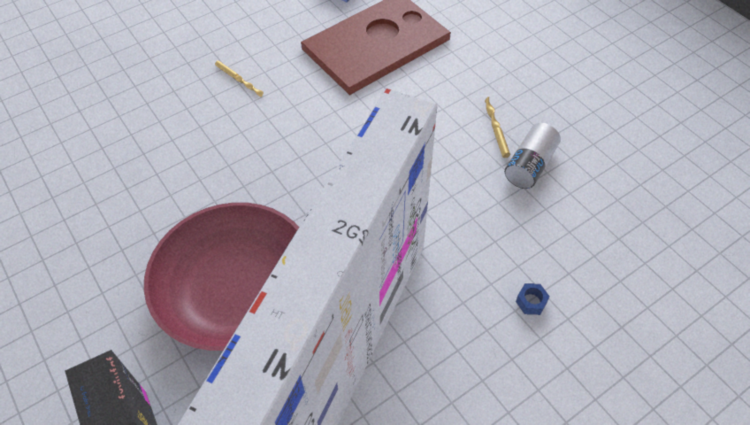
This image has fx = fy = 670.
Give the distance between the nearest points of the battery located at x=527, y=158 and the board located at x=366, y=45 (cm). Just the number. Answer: 13
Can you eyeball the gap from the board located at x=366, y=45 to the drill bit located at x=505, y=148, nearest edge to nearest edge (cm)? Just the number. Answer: 8
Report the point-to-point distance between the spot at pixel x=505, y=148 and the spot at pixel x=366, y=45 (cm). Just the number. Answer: 17
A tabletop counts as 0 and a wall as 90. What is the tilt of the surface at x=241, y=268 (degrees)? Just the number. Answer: 0
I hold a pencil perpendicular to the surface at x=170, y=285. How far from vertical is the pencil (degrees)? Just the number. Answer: 40
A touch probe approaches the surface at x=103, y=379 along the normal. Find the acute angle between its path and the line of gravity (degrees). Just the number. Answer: 0
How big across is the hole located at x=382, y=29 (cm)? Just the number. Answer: 3
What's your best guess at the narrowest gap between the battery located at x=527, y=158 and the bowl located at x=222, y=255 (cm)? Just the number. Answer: 16
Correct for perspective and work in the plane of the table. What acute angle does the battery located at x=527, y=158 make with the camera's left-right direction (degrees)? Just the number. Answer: 58
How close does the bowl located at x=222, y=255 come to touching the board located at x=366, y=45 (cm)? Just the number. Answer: 15
